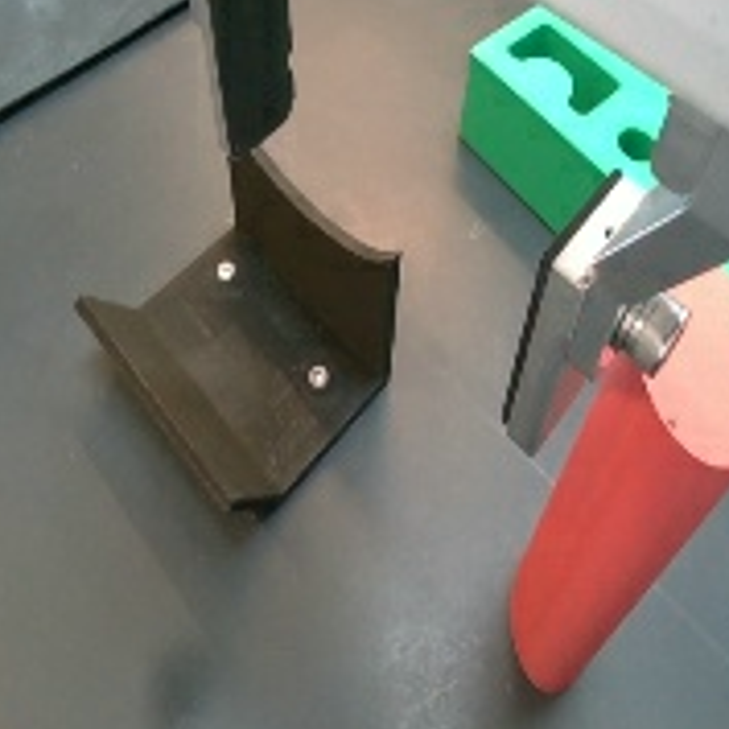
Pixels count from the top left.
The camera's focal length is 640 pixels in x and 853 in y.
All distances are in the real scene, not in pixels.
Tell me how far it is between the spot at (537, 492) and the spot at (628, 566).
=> I'd say 12.3 centimeters.
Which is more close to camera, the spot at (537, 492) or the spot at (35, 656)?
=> That would be the spot at (35, 656).
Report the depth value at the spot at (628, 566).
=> About 19.6 centimeters.
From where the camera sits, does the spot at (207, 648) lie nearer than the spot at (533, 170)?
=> Yes.
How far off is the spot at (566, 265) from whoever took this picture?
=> It's roughly 11.6 centimeters from the lens.
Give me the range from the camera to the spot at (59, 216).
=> Approximately 38.8 centimeters.
